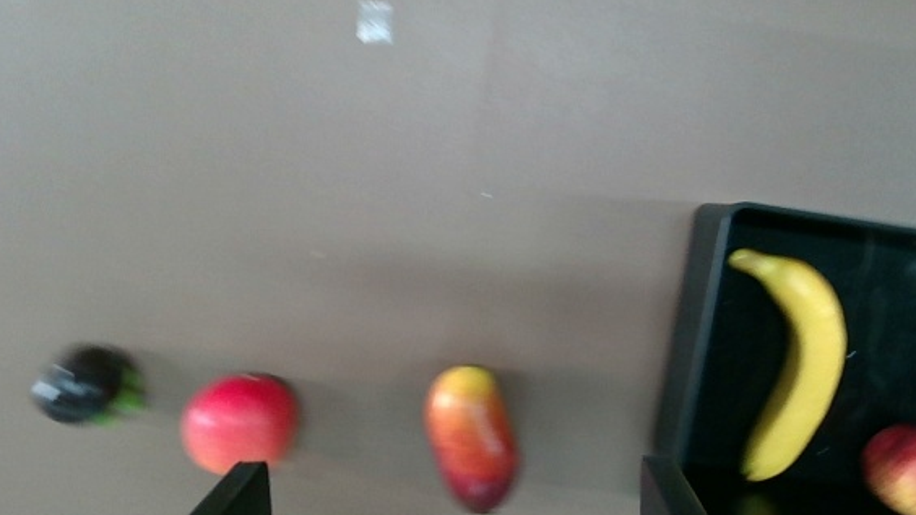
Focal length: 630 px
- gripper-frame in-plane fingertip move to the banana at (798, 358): Right by 25 cm / down by 7 cm
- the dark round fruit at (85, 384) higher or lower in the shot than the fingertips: Higher
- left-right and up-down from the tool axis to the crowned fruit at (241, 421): Left by 19 cm / down by 11 cm
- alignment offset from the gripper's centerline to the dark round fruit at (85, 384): Left by 31 cm / down by 8 cm
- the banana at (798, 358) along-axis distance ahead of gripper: 33 cm
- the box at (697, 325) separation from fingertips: 31 cm
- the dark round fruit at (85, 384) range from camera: 48 cm
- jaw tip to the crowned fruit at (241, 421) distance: 37 cm
